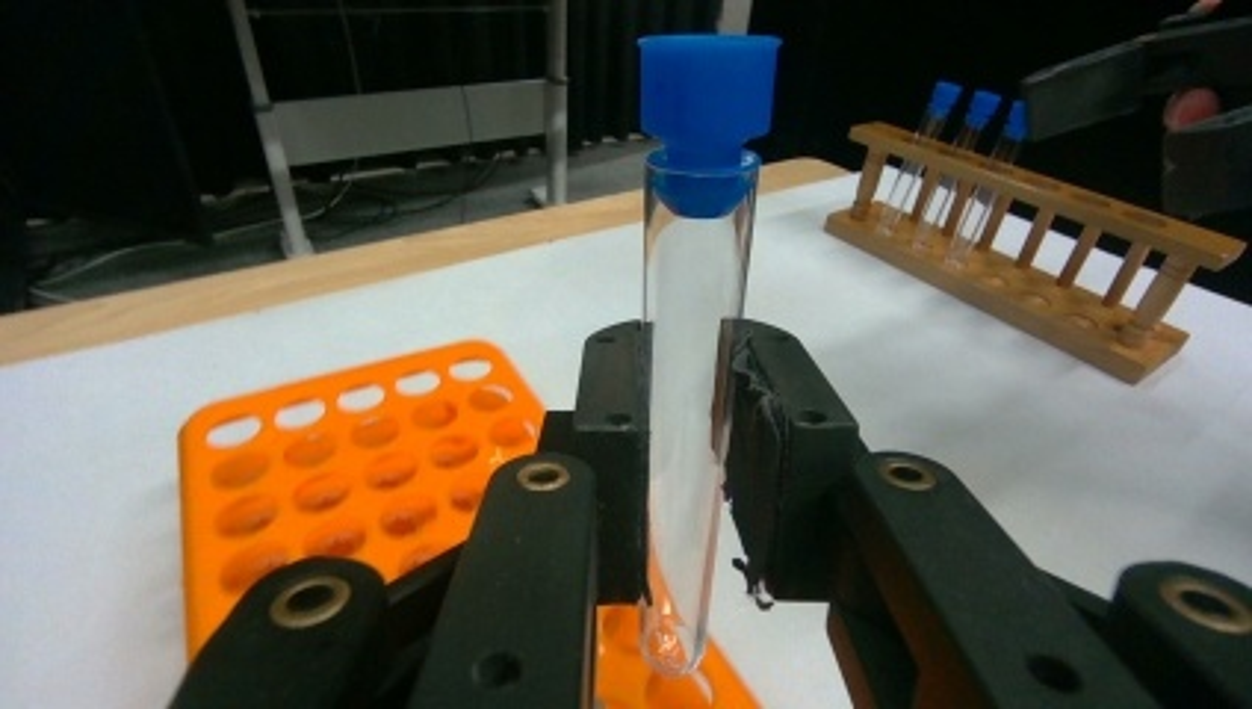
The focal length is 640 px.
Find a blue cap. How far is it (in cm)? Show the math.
Location: (707, 72)
Opposite edges: (710, 36), (710, 217)
Apparent span = 217 - 36 = 181 px
Real span ≈ 1.7 cm
Distance = focal length × real span / apparent span = 640 × 1.7 / 181 = 6.0 cm
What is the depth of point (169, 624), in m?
0.221
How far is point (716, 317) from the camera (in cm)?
7.5
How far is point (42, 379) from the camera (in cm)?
31.9
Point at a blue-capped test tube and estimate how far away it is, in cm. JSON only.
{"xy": [946, 96], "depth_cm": 43.2}
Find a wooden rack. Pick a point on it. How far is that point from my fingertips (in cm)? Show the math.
Where the fingertips would meet: at (680, 398), depth ≈ 11.4 cm
Wooden rack: at (1120, 338), depth ≈ 38.7 cm
Ahead = object depth - fingertip depth = 38.7 - 11.4 = 27.3 cm
Right of the fingertips ≈ 29.1 cm
Down from the fingertips ≈ -1.8 cm
Distance = √(ahead² + right² + down²) = √(27.3² + 29.1² + (-1.8)²) = 39.9 cm
